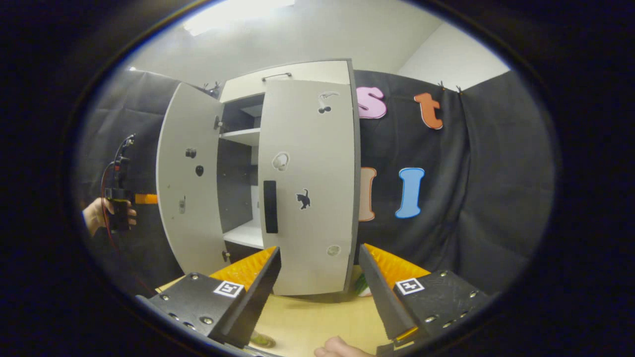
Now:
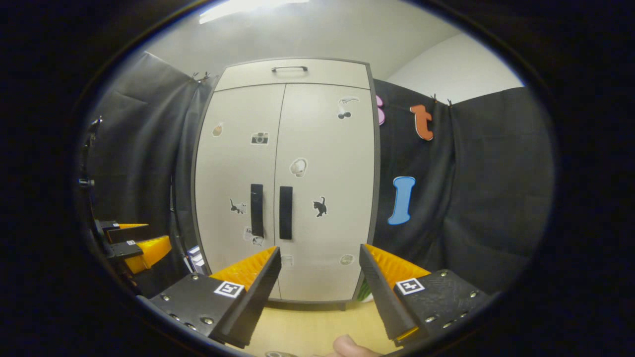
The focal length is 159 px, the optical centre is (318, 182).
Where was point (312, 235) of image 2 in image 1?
[298, 224]
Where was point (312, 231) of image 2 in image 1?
[297, 224]
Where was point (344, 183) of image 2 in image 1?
[324, 175]
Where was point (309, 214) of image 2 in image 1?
[294, 207]
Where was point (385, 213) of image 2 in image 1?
[393, 206]
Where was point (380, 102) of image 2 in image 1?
[380, 94]
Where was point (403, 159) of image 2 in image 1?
[410, 150]
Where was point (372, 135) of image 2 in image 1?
[351, 127]
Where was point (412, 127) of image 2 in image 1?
[417, 117]
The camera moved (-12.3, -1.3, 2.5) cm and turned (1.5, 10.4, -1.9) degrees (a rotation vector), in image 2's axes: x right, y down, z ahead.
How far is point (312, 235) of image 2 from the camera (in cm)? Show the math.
Same point in image 1: (298, 224)
Lens distortion: too large to triangulate
Estimated depth: about 38.8 cm
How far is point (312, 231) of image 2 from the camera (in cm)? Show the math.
Same point in image 1: (297, 224)
Lens distortion: too large to triangulate
Estimated depth: about 38.8 cm
